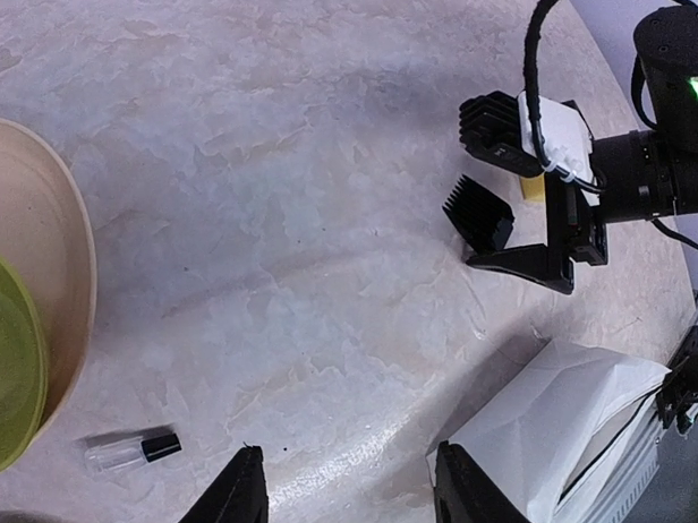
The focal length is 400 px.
Depth to the surface at (445, 136), please. Report lengths in inches. 12.4 inches
The surface at (470, 249) closer than the surface at (315, 284)? (Y/N) N
How far are the surface at (372, 438) and the surface at (315, 284) from each other, in inches? 4.2 inches
Guess how far the surface at (283, 189) is from the lens. Report lengths in inches. 9.9 inches
If you stretched a string from the surface at (283, 189) straight to the surface at (65, 388), how long would it be, in inches? 6.9 inches
how far between the surface at (531, 385) and the surface at (470, 249)
Report lengths in inches. 4.5 inches
Let me know how far beyond the surface at (65, 388) the surface at (531, 385) sits along the viewing direction. Report lengths in inches. 3.9 inches
i need the depth for the surface at (372, 438)
Report lengths in inches. 9.6 inches
